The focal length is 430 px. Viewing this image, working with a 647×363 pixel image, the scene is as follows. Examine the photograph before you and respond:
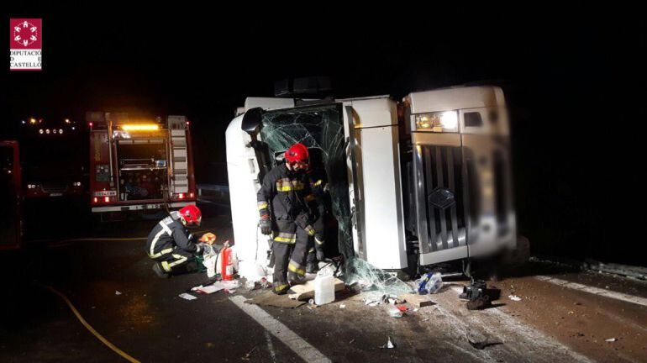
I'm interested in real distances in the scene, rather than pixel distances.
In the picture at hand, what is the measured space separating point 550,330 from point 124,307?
4.53m

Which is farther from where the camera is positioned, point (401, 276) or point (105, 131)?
point (105, 131)

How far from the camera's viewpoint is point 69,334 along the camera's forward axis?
4.23 meters

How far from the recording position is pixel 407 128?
510 cm

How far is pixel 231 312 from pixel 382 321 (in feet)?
5.46

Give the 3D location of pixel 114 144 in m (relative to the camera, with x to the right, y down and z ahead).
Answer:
(-5.31, -0.93, 10.86)

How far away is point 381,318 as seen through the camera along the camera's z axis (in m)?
4.32

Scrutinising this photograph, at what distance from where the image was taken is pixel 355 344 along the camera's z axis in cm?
376

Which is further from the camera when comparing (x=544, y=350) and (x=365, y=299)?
(x=365, y=299)

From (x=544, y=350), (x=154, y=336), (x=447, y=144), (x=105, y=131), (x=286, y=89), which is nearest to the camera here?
(x=544, y=350)

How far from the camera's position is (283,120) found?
5.54m

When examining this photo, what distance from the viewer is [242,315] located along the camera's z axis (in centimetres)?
457

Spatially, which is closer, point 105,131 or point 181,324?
point 181,324

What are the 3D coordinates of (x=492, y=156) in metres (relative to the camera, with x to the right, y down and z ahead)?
(1.93, -0.28, 4.88)

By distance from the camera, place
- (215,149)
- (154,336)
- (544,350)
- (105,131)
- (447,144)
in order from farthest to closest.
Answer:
(215,149), (105,131), (447,144), (154,336), (544,350)

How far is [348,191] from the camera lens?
17.2 feet

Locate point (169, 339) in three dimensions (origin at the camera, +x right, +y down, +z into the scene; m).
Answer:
(-1.46, 1.50, 4.04)

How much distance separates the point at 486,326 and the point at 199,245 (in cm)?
401

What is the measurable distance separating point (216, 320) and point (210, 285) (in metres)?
1.30

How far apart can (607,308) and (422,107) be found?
275 cm

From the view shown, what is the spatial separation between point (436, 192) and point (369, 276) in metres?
1.39

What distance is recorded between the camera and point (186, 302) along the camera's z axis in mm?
5086

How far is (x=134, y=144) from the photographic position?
11.2 metres
